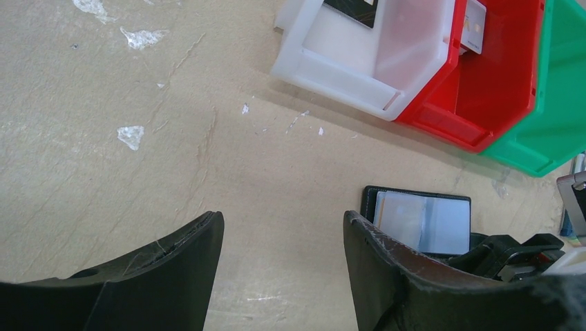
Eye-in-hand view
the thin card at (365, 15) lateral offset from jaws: 7.3 cm right
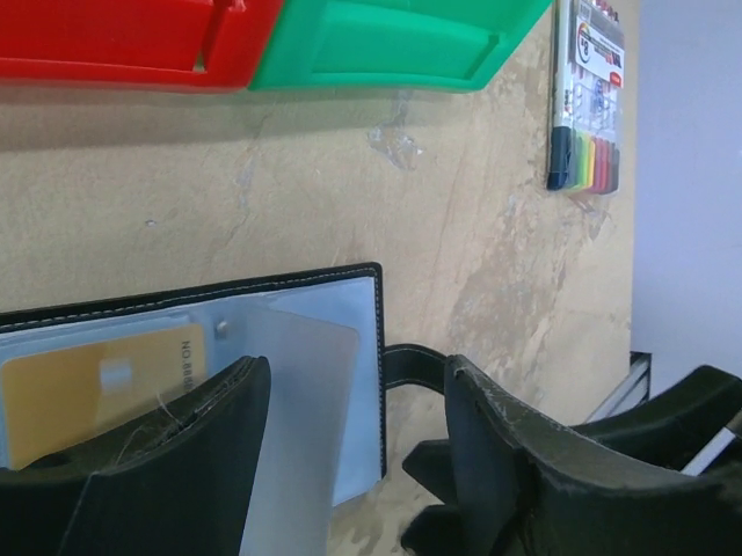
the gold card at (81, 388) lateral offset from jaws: 7.4 cm left
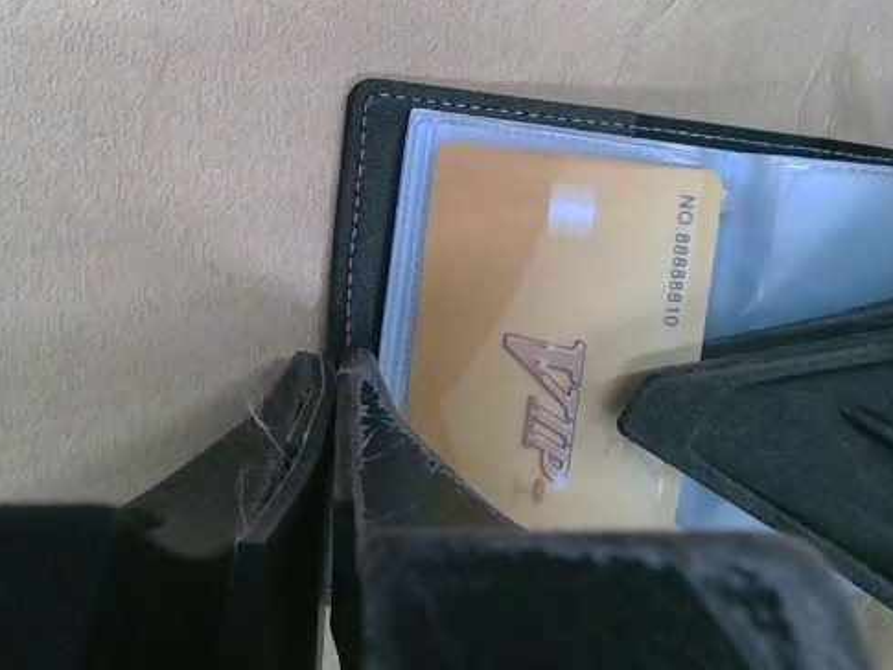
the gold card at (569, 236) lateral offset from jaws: 4.4 cm right
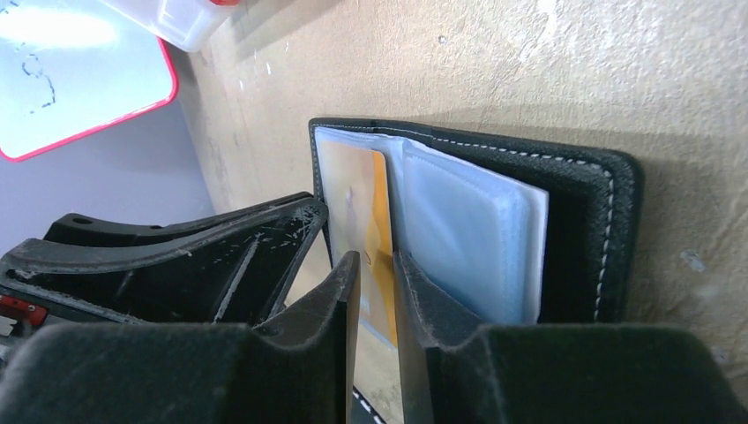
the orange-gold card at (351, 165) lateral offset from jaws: 1.0 cm left
